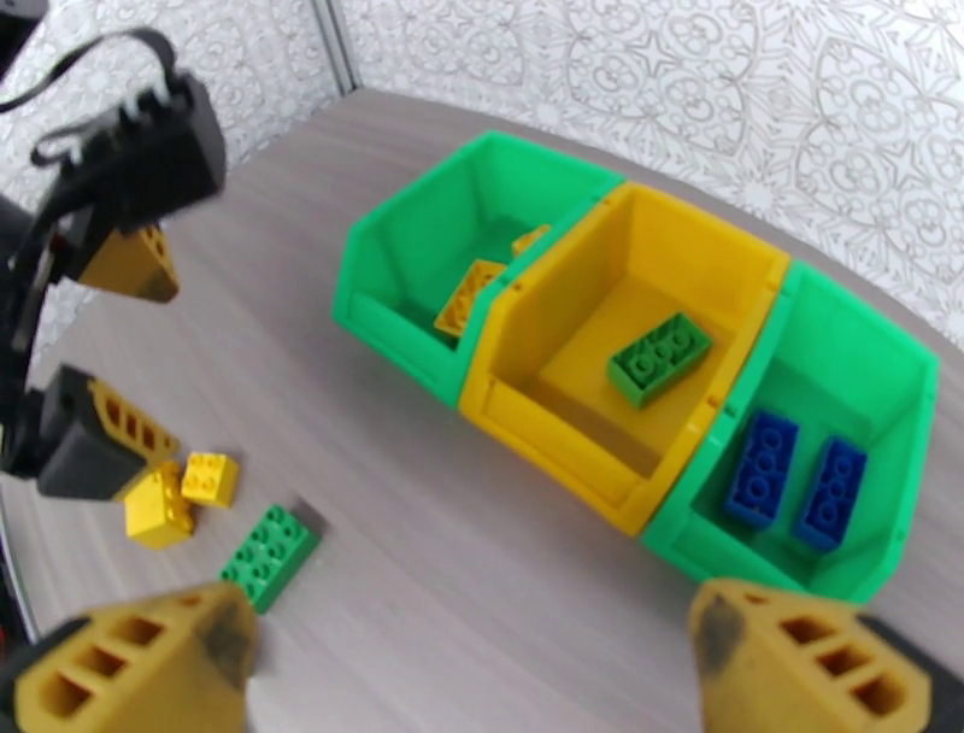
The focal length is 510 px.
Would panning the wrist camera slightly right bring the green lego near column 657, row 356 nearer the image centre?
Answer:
yes
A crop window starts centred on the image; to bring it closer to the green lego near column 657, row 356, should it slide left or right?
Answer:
right
